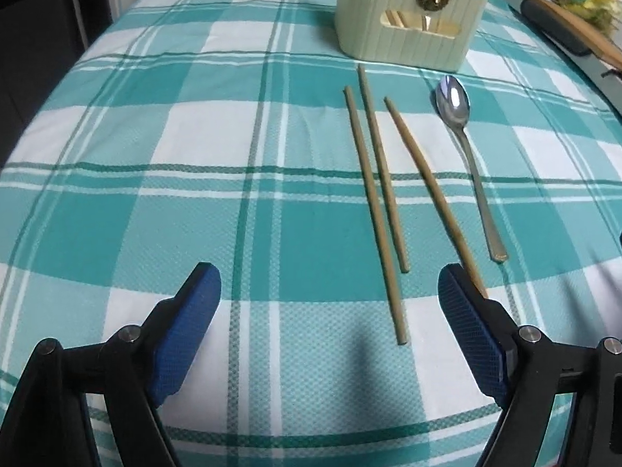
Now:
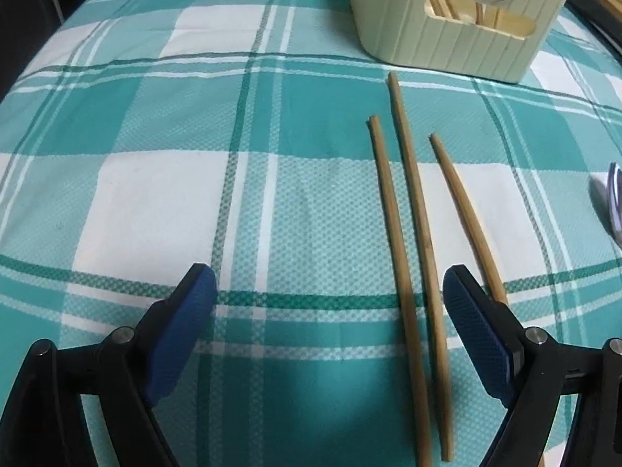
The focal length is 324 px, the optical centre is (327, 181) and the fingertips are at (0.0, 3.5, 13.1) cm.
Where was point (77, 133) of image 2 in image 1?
[145, 93]
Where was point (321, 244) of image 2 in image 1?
[316, 145]
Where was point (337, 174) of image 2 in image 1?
[325, 114]
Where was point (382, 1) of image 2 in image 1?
[352, 17]
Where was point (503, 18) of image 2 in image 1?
[436, 24]
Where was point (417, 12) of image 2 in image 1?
[375, 23]
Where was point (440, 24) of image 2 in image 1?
[391, 30]
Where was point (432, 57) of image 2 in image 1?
[388, 54]
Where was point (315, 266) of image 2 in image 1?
[312, 155]
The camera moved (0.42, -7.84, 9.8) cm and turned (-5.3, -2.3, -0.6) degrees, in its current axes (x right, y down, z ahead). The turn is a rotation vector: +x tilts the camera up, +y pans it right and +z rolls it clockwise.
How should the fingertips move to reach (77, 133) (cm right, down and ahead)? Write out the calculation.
In image 1: (145, 93)
Lens distortion: too large to triangulate
Estimated depth ≈ 16.5 cm
Right of the camera ≈ -16.5 cm
Down from the camera ≈ -3.1 cm
Offset = (right, down, depth) - fingertips = (-16.5, -3.1, 16.5) - (0.0, 3.5, 13.1) = (-16.5, -6.6, 3.4) cm
Is that point where the fingertips would close? no
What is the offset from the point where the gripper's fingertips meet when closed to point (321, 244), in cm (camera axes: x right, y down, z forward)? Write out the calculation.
In image 1: (316, 145)
Lens distortion: small
With the camera's turn undone = (316, 145) rotated by (5.3, 2.3, 0.6) degrees = (329, 114)
Parallax in y = 114 - 244 = -130 px
Pixels from centre = 114 - 181 = -67 px
Depth = (focal length * move down - pixels from centre * move ahead) / parallax = (324 * (-7.84) - (-67) * 9.8) / (-130) = (-2540.16 - (-656.6)) / (-130) = -1883.56 / (-130) = 14.5 cm
Right of the camera = (x - centre x) * depth / focal length = (321 - 327) * 14.5 / 324 = -0.3 cm
Down from the camera = (y - centre y) * depth / focal length = (244 - 181) * 14.5 / 324 = 2.8 cm
Offset = (right, down, depth) - fingertips = (-0.3, 2.8, 14.5) - (0.0, 3.5, 13.1) = (-0.3, -0.7, 1.4) cm
Is that point where the fingertips would close? no
